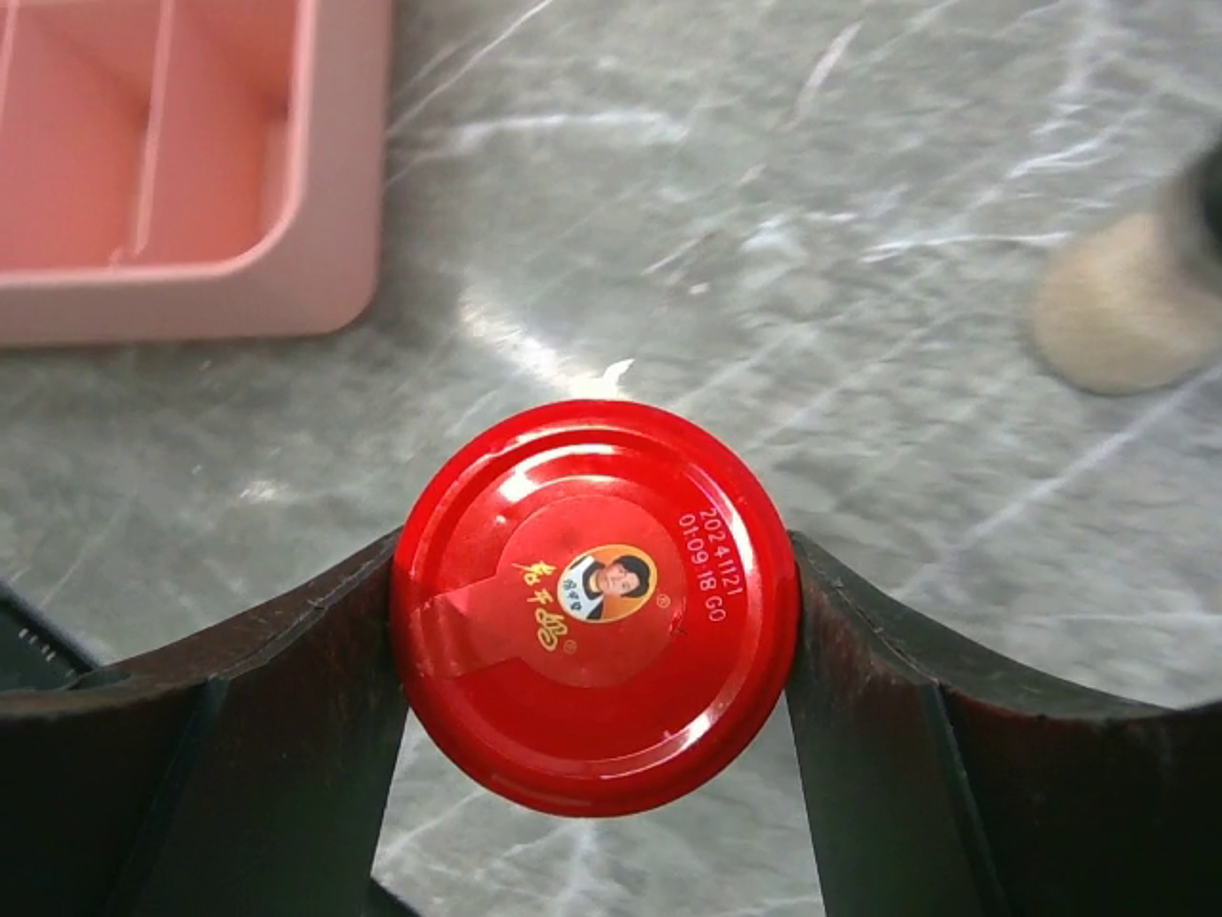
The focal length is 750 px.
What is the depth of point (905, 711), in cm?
7.5
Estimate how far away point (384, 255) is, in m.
0.32
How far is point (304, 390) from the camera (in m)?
0.31
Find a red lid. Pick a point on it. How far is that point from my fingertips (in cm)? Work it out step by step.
Where the fingertips would meet: at (598, 548), depth ≈ 14.9 cm
Red lid: at (596, 587), depth ≈ 11.6 cm
Forward = object depth - fingertip depth = 11.6 - 14.9 = -3.3 cm
Right of the fingertips ≈ 0.1 cm
Down from the fingertips ≈ 0.2 cm
Straight-line distance = √(forward² + right² + down²) = √((-3.3)² + 0.1² + 0.2²) = 3.3 cm
